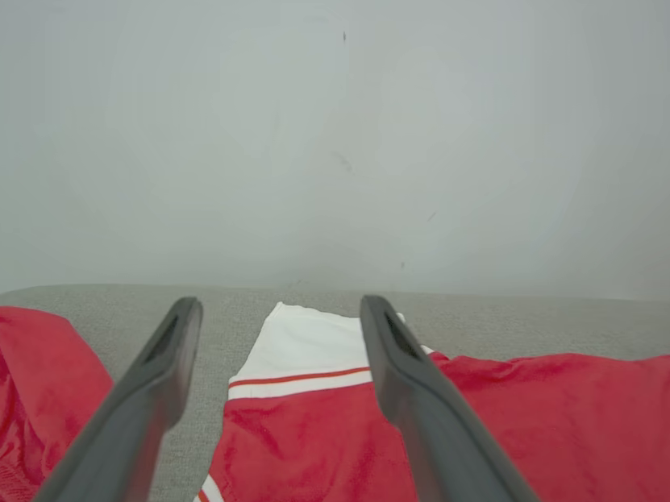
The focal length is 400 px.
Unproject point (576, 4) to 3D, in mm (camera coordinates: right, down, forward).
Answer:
(320, -331, 576)

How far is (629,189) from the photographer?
72.8cm

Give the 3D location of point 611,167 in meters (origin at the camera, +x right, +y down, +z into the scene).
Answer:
(0.435, -0.133, 0.702)

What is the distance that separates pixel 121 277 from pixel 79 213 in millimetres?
127

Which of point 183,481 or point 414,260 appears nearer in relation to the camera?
point 183,481

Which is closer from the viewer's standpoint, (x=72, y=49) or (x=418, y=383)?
(x=418, y=383)

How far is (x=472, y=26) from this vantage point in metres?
0.561

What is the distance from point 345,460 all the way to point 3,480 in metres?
0.175

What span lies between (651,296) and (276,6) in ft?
2.822

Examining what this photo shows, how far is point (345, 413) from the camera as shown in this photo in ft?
0.849

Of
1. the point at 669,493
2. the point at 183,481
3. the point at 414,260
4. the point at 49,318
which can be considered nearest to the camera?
the point at 183,481

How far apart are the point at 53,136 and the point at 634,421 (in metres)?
0.694

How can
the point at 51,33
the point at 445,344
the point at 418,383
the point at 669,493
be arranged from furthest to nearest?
the point at 51,33 > the point at 445,344 > the point at 669,493 > the point at 418,383

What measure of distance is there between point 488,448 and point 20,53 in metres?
0.651

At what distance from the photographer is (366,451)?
9.24 inches

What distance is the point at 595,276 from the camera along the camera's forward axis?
2.649 feet

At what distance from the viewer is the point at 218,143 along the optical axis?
1.845 ft

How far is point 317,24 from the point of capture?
520 mm

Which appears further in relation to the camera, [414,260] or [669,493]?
[414,260]

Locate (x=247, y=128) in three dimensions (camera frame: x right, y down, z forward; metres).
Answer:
(-0.126, -0.175, 0.561)

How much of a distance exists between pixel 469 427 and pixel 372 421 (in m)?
0.201

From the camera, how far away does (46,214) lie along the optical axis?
0.557 metres

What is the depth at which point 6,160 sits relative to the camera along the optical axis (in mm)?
510
